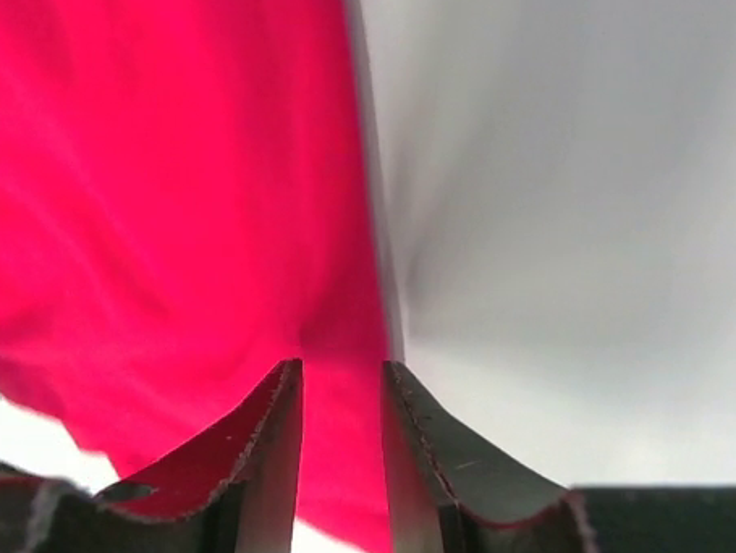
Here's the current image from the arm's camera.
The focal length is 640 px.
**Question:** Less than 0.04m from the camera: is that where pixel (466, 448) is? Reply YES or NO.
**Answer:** NO

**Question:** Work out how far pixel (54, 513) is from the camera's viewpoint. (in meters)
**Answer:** 0.032m

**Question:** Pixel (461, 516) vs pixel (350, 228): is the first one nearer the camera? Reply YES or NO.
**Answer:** YES

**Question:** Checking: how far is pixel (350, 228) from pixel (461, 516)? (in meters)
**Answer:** 0.086m

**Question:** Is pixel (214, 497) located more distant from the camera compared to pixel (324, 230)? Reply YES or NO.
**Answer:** NO

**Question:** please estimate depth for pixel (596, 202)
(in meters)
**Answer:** 0.118m

